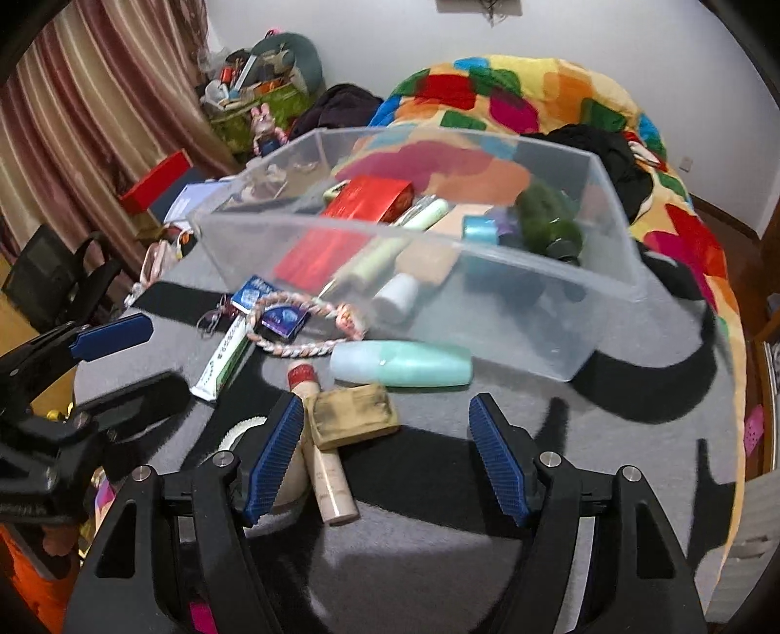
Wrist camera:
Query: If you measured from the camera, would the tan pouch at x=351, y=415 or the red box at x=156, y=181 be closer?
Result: The tan pouch
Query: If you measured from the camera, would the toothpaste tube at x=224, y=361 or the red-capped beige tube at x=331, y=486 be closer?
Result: The red-capped beige tube
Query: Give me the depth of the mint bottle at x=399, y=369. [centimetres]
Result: 14.6 cm
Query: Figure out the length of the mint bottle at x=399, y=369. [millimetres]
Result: 71 mm
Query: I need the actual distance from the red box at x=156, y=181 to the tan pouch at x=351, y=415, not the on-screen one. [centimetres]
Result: 114.2 cm
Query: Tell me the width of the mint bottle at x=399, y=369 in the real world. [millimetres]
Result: 24 mm
